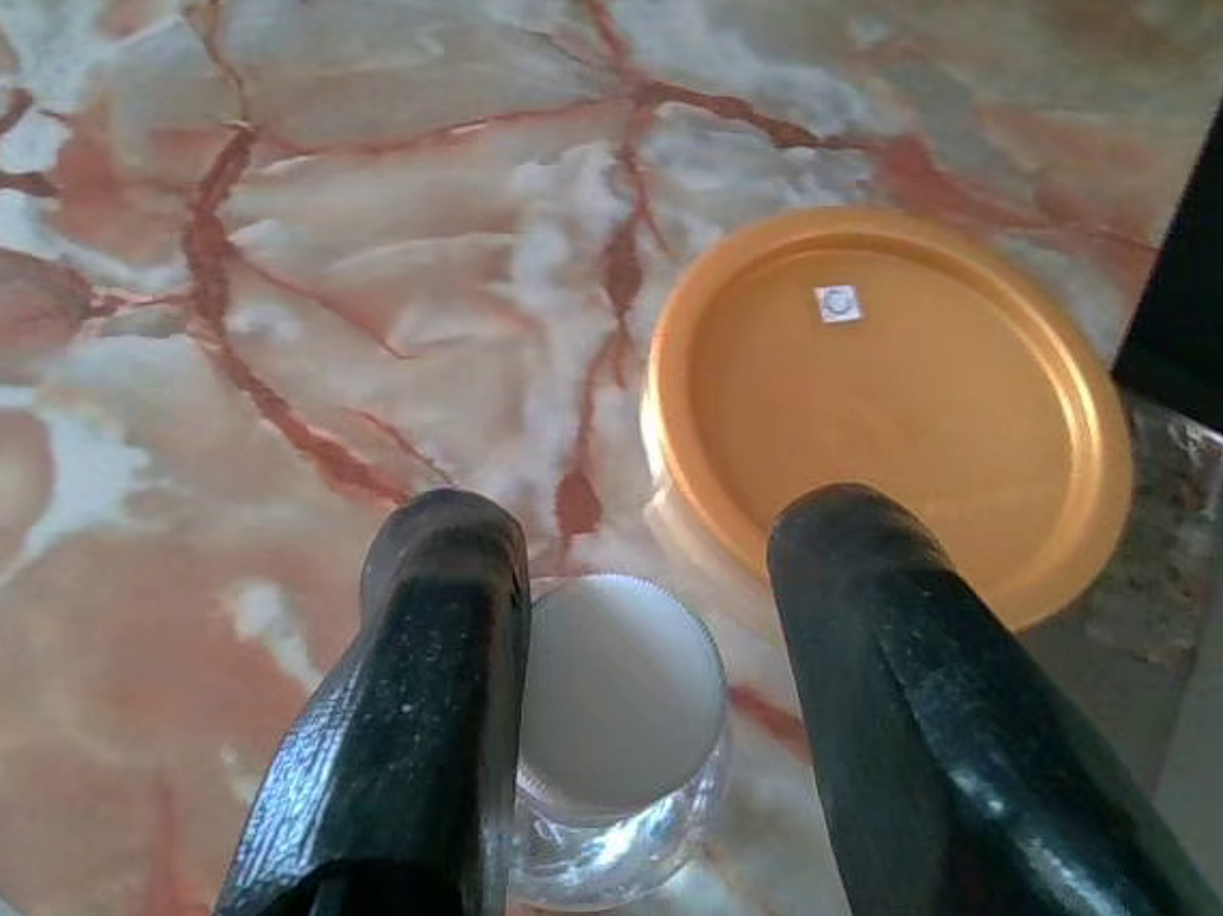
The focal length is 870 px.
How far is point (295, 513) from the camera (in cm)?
26.0
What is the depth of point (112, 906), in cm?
21.3
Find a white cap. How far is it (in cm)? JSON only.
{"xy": [621, 726], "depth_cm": 9.6}
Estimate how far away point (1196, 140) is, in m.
0.377
